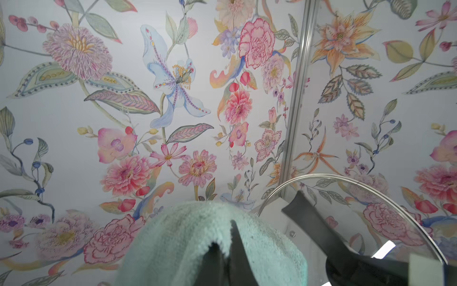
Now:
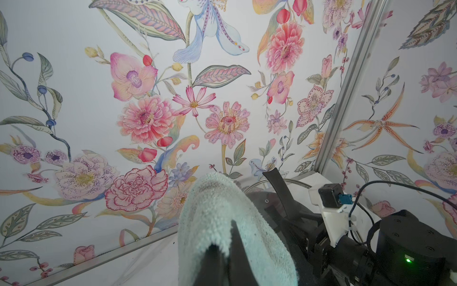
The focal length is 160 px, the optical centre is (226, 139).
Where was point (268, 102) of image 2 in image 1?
[230, 146]
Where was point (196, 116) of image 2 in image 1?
[170, 165]
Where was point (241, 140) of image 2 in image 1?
[211, 179]
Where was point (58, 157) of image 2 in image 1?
[41, 221]
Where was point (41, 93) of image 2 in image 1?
[35, 168]
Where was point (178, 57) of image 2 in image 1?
[154, 124]
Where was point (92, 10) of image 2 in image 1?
[86, 102]
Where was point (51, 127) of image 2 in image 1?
[39, 195]
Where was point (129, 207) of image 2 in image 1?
[107, 258]
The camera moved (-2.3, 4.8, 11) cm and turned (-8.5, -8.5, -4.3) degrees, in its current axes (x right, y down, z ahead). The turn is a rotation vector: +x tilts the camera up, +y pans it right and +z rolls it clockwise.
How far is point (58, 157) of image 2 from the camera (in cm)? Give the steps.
In image 1: (41, 221)
Lens distortion: small, but non-square pixels can throw off triangulation
Estimated depth ≈ 32.1 cm
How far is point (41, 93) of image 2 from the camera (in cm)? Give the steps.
In image 1: (35, 168)
Lens distortion: small
Corrected for the turn = (35, 168) rotated by (8.5, 8.5, 4.3) degrees = (85, 130)
Disparity in x = 85 − 41 = 44 px
Pixels from centre = 85 − 226 = -141 px
Depth = (focal length × move right − pixels from centre × move ahead) ÷ disparity = (160 × (-2.3) − (-141) × 11) ÷ 44 = (-368 − (-1551)) ÷ 44 = 1183 ÷ 44 = 26.9 cm
